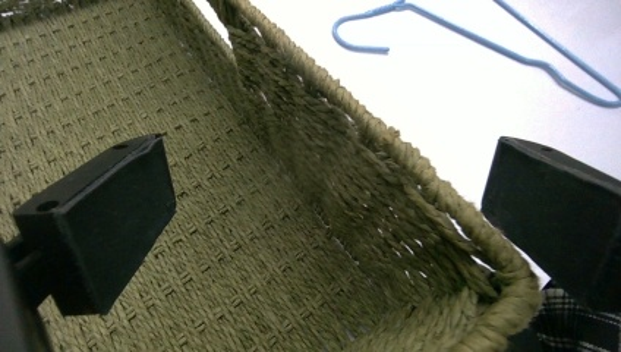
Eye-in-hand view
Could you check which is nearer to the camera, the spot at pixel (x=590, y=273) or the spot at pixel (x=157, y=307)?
spot at pixel (x=590, y=273)

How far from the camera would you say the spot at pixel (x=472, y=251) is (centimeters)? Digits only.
8.6

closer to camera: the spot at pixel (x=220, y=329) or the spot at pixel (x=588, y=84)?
spot at pixel (x=220, y=329)

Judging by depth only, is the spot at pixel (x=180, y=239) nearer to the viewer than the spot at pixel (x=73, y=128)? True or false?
true

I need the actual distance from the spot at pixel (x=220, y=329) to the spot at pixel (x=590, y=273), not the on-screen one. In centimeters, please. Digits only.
16.7

